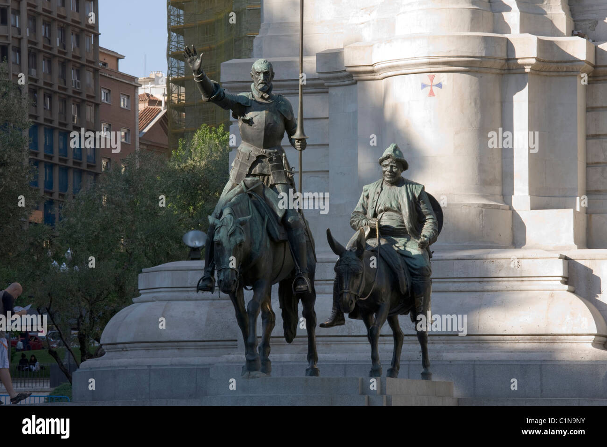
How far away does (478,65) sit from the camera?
2380cm

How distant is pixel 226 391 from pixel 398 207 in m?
3.96

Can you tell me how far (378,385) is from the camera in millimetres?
16062

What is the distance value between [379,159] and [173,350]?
6.49m

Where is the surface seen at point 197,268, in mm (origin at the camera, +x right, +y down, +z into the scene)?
(-1981, 844, 23687)

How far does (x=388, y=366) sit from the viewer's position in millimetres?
21016

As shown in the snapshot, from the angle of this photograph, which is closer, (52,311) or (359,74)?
(359,74)

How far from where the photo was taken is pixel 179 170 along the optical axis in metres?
54.5

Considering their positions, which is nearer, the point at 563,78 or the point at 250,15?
the point at 563,78

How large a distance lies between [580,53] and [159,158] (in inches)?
1376

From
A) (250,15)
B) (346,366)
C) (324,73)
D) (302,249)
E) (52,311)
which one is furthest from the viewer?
(250,15)

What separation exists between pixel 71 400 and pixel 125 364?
13.8 ft

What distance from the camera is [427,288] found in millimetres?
18219

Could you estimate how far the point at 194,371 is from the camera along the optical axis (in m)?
22.3

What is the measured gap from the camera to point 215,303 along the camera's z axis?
77.0ft

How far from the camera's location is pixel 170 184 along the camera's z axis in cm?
5284

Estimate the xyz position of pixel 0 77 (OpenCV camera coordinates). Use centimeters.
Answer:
(-984, -473, 4122)

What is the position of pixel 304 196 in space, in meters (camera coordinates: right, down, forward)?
(0.01, -0.53, 25.13)

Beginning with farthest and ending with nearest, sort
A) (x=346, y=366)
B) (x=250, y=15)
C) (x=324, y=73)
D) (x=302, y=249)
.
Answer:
1. (x=250, y=15)
2. (x=324, y=73)
3. (x=346, y=366)
4. (x=302, y=249)

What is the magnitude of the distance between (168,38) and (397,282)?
60.5 m

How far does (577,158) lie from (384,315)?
8.19 metres

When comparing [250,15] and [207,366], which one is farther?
[250,15]

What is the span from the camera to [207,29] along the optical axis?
74312 millimetres
